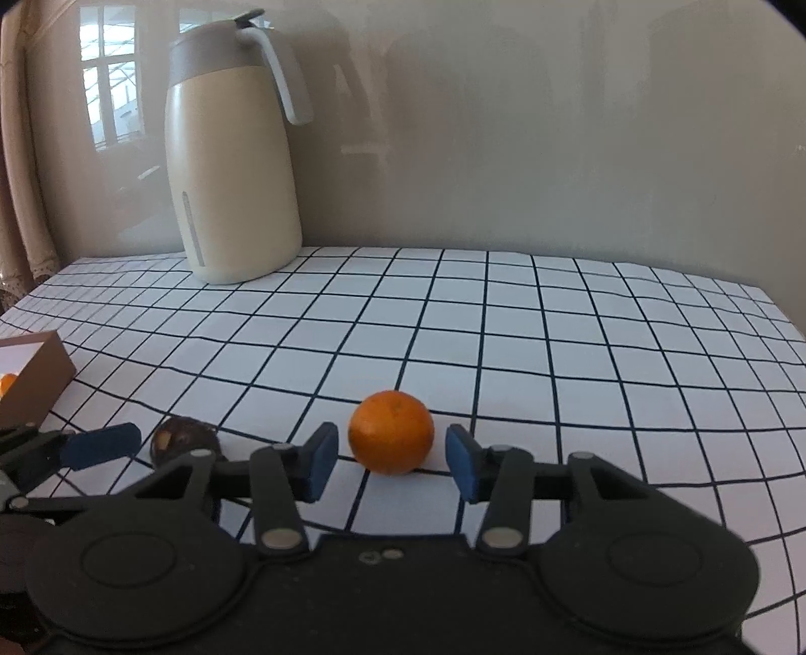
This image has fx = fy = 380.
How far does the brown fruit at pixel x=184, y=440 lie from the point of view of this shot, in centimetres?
16 centimetres
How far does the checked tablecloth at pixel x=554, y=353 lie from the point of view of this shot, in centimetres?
24 centimetres
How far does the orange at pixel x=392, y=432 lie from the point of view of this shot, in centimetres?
14 centimetres
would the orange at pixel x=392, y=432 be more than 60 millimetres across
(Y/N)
N
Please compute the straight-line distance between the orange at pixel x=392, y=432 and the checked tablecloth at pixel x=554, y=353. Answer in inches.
6 inches
